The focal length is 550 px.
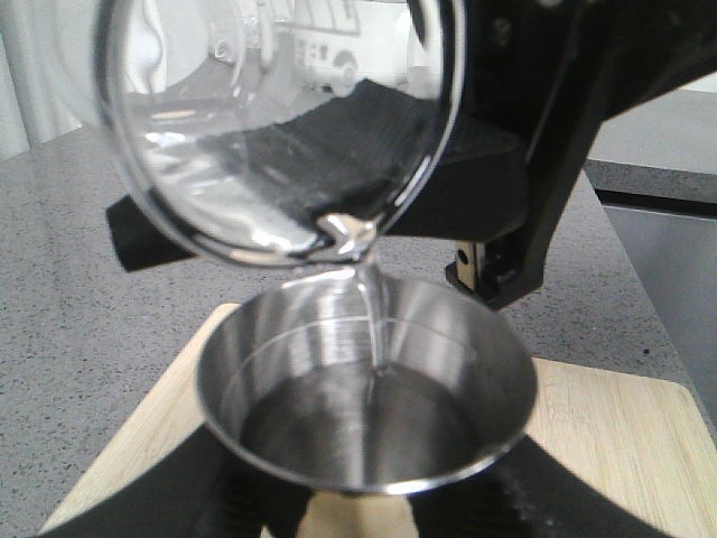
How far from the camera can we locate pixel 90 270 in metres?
0.41

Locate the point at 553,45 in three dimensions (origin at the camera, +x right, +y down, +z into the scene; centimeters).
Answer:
(3.4, -3.5, 9.8)

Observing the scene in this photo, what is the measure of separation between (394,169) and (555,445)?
0.726 feet

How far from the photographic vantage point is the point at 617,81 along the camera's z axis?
9.8cm

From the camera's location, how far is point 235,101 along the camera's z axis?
9.5 cm

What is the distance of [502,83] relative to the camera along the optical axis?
109 mm

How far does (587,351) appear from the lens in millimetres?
361

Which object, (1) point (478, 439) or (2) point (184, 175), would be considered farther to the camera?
(1) point (478, 439)

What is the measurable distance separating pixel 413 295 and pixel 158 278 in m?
0.32

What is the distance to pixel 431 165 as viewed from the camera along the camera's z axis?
0.09m

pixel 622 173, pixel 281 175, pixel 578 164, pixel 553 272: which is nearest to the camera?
pixel 281 175

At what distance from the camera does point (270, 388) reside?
0.12 meters

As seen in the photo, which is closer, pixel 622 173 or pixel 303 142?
pixel 303 142

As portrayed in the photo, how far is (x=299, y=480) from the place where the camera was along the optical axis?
0.232 ft

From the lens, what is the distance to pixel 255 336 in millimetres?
115

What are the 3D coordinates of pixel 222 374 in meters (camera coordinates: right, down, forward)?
(-0.025, 0.024, 0.102)

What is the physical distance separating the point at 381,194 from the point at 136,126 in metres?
0.04

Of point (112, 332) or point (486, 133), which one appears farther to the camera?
point (112, 332)

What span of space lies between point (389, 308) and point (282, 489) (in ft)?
0.20

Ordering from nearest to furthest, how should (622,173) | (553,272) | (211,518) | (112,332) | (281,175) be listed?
(211,518) < (281,175) < (112,332) < (553,272) < (622,173)

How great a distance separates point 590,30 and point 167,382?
0.855 feet

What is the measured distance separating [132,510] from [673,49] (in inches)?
4.23

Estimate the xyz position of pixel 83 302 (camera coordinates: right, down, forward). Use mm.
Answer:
(-187, 38, 377)
